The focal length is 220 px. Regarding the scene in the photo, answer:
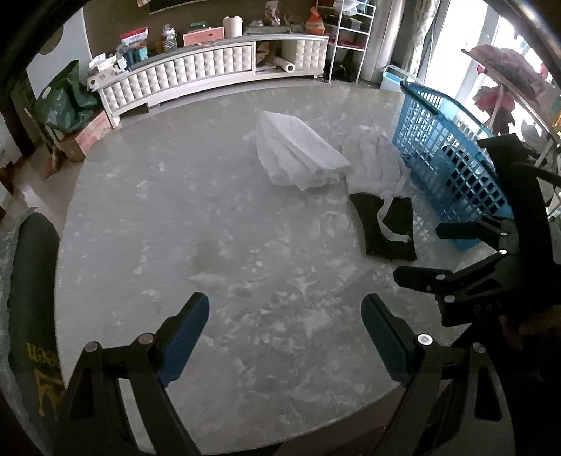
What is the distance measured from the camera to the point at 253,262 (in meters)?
0.218

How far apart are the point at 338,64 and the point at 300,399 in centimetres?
208.2

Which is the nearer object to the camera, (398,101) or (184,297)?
(184,297)

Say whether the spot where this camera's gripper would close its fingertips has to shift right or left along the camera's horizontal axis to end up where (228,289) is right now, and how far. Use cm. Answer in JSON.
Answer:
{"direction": "left", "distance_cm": 5.3}

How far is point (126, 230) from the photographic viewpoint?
0.740 ft

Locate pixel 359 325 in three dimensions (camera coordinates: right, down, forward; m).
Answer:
(0.075, 0.089, 0.190)

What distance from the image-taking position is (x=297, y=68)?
1.310m

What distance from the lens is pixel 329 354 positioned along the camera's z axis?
176 mm

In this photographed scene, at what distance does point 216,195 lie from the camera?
10.14 inches

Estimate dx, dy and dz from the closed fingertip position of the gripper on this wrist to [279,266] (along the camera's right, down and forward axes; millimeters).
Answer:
(-3, -3, 87)

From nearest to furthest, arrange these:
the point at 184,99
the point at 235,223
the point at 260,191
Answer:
1. the point at 235,223
2. the point at 260,191
3. the point at 184,99

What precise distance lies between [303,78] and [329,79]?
0.704 feet

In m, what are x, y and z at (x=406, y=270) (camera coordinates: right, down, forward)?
(0.100, 0.029, 0.152)

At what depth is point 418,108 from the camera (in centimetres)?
21.4

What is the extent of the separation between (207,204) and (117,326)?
184 millimetres

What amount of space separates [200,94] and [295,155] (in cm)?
145.5

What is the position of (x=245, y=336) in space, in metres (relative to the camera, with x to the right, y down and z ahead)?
(-0.034, 0.094, 0.181)

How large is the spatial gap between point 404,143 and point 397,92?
0.424m

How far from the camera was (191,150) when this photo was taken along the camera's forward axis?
0.300m

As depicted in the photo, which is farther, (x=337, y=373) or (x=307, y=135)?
(x=307, y=135)

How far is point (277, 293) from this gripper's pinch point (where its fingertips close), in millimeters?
76

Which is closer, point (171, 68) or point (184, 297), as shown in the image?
point (184, 297)

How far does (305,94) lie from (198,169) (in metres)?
0.312

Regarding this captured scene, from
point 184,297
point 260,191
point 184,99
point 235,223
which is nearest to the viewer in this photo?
point 184,297

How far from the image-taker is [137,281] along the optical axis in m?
0.197

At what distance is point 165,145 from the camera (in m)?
0.307

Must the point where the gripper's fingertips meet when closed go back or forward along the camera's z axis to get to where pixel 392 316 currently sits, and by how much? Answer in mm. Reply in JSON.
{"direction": "back", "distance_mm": 47}
